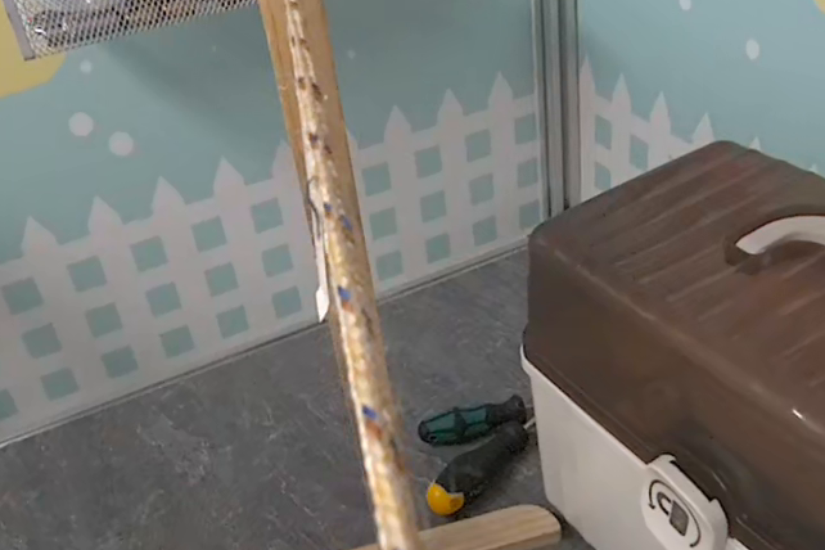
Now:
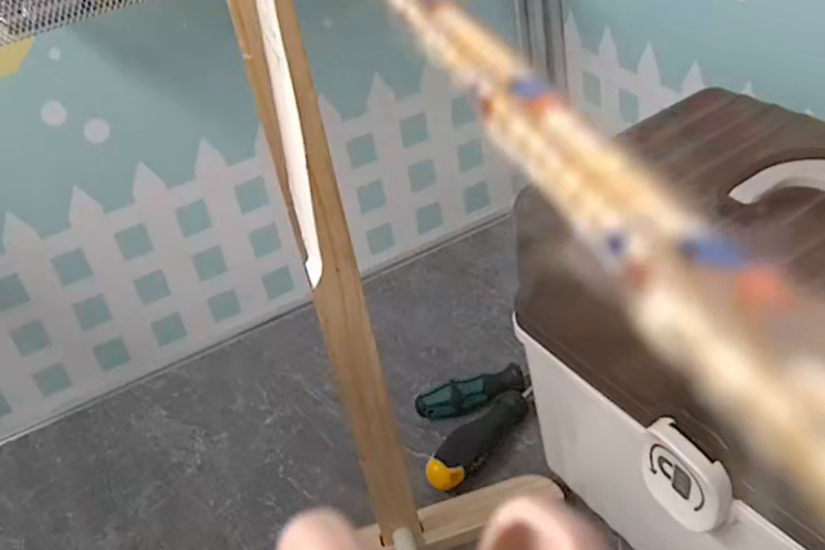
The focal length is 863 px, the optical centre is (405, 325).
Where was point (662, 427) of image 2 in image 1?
[663, 463]
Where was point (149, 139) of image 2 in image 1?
[171, 155]
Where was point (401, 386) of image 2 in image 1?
[405, 411]
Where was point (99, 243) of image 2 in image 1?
[115, 253]
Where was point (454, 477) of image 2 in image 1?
[454, 502]
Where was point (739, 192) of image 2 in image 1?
[745, 242]
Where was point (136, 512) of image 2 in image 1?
[139, 518]
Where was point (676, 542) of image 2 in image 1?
out of view
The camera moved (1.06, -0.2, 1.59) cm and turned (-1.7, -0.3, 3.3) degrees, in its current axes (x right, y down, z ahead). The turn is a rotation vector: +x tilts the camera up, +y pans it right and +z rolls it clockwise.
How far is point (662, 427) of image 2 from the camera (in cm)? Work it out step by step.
Same point in image 1: (663, 463)
Lens distortion: small, but non-square pixels can throw off triangulation
Depth ≈ 42.6 cm
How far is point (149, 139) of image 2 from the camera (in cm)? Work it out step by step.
Same point in image 1: (171, 155)
Lens distortion: small, but non-square pixels can throw off triangulation
Depth ≈ 77.5 cm
